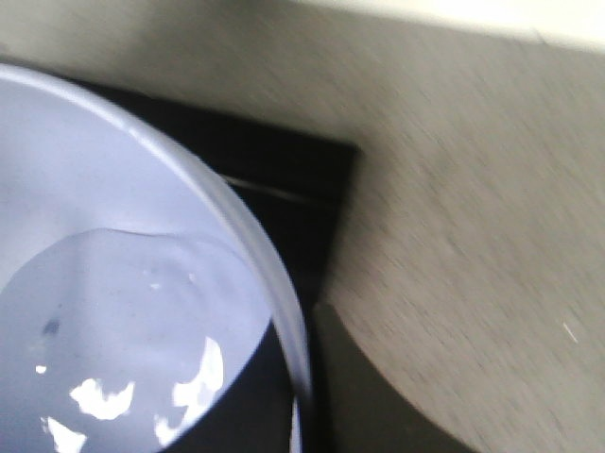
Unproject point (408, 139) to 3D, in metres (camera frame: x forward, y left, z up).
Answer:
(0.344, -0.076, 0.058)

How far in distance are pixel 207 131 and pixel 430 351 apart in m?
0.231

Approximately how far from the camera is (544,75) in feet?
1.112

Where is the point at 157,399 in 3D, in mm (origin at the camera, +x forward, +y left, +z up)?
(145, 46, -57)

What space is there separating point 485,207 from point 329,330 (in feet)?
0.840

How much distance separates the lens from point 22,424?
147 millimetres

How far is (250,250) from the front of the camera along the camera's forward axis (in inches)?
4.71

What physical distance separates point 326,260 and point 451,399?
0.118 meters

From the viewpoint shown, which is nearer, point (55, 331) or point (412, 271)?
point (55, 331)

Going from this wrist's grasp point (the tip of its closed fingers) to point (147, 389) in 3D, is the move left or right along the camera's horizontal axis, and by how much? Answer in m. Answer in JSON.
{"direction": "left", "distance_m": 0.050}

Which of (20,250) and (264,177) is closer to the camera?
(20,250)

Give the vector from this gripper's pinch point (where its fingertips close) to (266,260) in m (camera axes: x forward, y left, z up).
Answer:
(0.001, 0.011, 0.021)

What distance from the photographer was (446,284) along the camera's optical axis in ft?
1.028

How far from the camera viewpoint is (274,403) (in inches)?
2.90

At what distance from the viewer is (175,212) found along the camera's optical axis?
0.457ft

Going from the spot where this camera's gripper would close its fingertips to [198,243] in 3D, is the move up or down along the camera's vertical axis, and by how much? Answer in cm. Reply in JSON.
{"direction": "up", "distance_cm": 2.3}

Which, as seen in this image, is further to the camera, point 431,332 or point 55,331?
point 431,332

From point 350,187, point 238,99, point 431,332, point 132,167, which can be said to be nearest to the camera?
point 132,167

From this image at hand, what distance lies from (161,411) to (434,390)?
20.3cm

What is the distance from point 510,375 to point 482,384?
0.059 feet

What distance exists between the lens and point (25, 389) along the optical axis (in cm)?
14.8

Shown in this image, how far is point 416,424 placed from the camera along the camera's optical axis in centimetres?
6.7

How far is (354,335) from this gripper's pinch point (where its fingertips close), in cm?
20.8

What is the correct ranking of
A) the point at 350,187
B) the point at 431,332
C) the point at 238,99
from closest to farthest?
the point at 431,332 → the point at 350,187 → the point at 238,99

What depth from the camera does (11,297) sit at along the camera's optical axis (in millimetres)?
151

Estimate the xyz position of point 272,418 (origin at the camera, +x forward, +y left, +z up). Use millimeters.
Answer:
(69, 5, -30)

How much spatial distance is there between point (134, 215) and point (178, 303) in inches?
1.22
